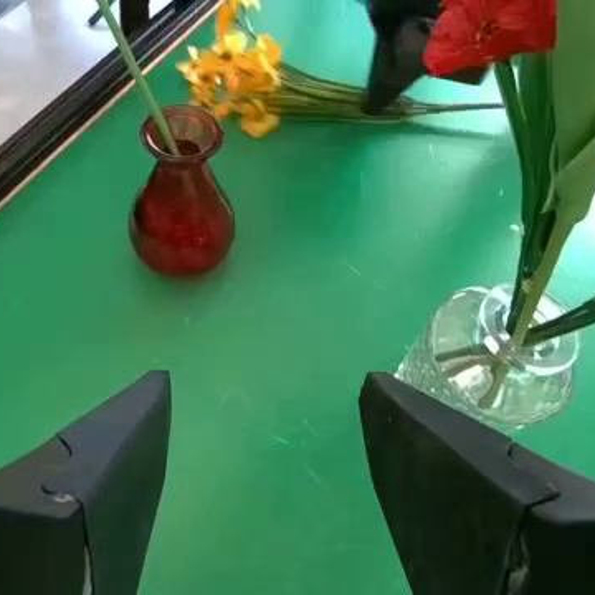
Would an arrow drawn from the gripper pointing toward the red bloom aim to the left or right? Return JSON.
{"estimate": "right"}
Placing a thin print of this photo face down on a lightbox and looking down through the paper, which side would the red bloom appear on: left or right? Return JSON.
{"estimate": "left"}
